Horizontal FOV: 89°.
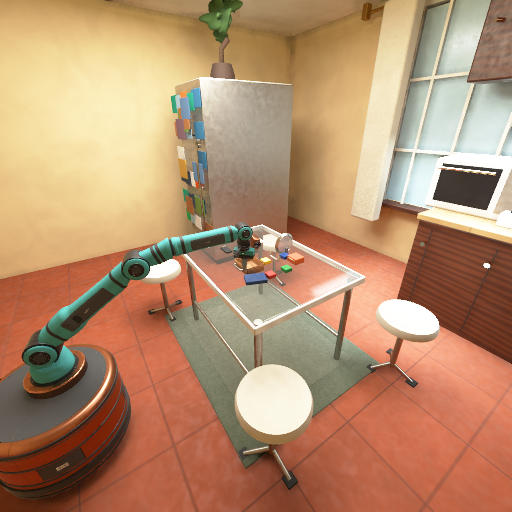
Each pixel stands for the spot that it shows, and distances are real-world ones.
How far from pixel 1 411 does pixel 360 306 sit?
2546mm

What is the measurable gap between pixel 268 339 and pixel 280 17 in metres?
3.67

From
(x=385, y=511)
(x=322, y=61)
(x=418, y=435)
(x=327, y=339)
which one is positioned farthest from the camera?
(x=322, y=61)

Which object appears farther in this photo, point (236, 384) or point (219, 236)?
point (236, 384)

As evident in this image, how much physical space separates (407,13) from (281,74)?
206.1cm

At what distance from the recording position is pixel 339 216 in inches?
155.63

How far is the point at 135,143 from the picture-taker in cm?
326.0

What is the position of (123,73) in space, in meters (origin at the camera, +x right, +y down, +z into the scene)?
(-1.492, -2.054, 2.941)

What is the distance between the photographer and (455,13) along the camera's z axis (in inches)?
89.01

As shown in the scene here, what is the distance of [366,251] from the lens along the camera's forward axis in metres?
3.58

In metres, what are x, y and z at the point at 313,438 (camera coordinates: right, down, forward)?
(0.324, 1.029, 1.474)

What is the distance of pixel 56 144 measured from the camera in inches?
112.35

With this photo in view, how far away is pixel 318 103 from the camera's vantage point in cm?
374.1

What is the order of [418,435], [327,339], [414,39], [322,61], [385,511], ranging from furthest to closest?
[322,61], [414,39], [327,339], [418,435], [385,511]

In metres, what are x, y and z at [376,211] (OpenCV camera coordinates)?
(1.403, -0.518, 3.042)

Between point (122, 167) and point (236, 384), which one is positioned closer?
point (236, 384)

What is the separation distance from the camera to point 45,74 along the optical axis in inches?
102.74

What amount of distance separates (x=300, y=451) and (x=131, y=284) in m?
2.32

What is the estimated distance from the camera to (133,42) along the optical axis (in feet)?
9.48

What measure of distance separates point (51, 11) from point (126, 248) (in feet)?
8.27

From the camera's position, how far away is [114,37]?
2.79 m

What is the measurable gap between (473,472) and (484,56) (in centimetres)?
271.0

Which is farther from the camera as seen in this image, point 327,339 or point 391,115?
point 391,115
